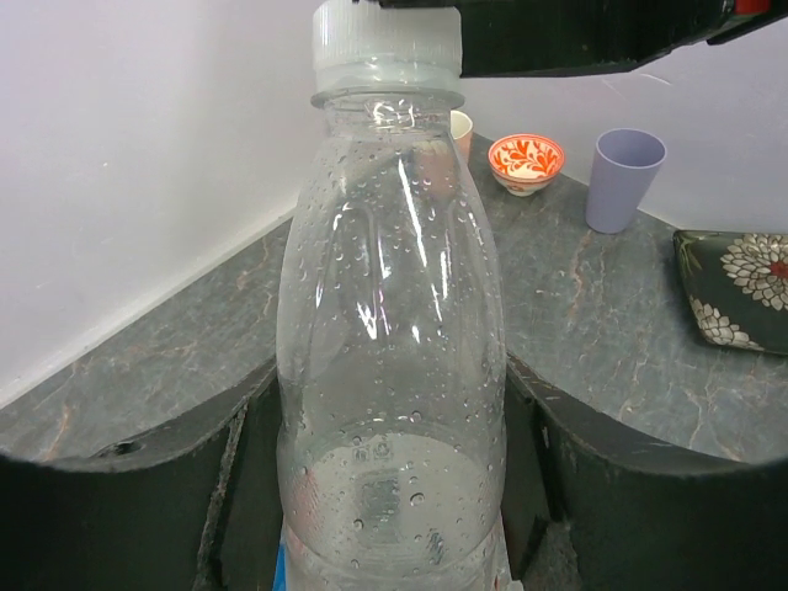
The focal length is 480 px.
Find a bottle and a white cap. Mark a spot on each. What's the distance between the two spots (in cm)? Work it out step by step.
Bottle: at (392, 353), depth ≈ 9.1 cm
White cap: at (367, 46), depth ≈ 9.1 cm
Offset across the image ≈ 5.9 cm
Depth offset = 9.1 - 9.1 = 0.0 cm
Distance = sqrt(offset across the image^2 + depth offset^2) = sqrt(5.9^2 + 0.0^2) = 5.9 cm
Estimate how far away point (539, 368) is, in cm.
57.3
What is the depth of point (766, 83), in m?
0.57
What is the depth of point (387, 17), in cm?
9.1
